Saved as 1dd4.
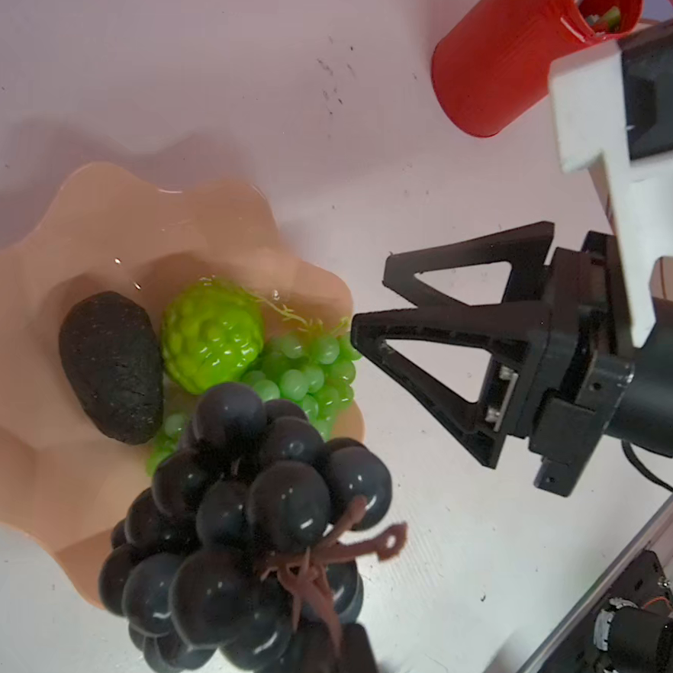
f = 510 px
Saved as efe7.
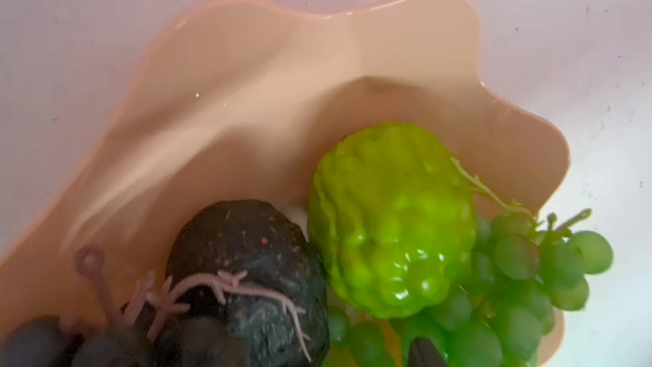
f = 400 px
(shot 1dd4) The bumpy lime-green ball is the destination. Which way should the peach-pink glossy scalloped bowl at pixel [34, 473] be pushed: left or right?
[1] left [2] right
[2]

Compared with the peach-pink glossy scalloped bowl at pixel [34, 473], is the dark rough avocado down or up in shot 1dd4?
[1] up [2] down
[1]

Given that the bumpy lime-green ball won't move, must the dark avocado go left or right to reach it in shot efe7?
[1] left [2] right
[2]

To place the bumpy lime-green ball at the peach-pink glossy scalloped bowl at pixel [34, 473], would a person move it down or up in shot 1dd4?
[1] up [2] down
[2]

